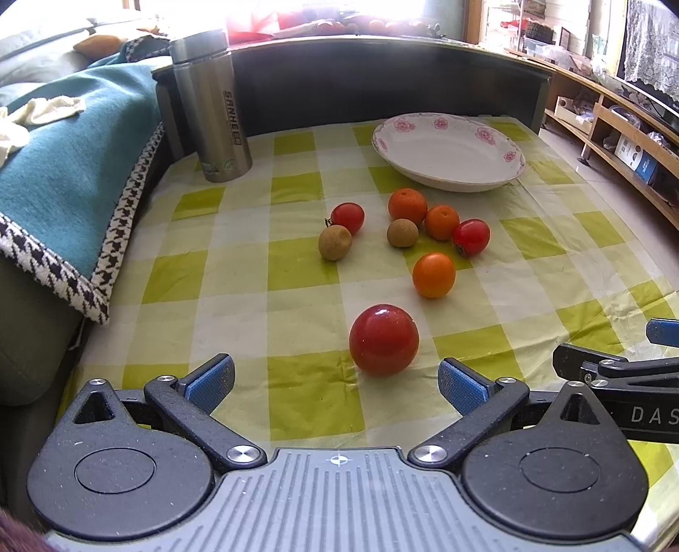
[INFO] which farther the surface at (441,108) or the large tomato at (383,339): the surface at (441,108)
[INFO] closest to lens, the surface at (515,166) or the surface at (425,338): the surface at (425,338)
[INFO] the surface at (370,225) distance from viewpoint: 28.3 centimeters
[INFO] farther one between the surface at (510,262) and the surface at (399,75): the surface at (399,75)
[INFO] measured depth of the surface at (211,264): 25.8 centimeters
